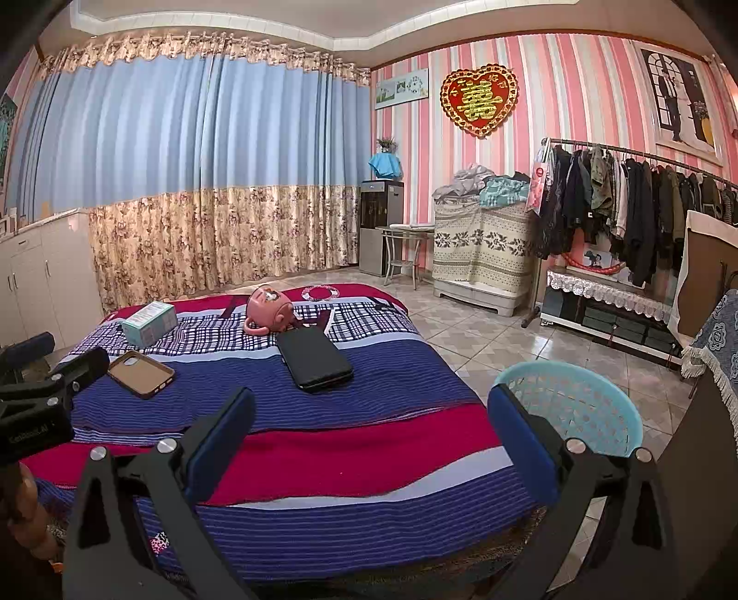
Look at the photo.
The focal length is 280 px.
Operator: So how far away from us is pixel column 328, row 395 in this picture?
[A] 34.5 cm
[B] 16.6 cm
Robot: A
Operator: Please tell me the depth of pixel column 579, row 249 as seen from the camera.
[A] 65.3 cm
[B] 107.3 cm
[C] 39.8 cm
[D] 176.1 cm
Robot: D
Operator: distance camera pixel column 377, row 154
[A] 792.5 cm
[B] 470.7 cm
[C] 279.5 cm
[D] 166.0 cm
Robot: C
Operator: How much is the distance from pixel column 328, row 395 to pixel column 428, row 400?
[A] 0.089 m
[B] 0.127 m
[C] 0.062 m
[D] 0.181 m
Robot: B
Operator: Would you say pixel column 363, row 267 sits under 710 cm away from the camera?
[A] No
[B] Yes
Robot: B
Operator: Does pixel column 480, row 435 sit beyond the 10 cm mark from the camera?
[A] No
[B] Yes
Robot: B
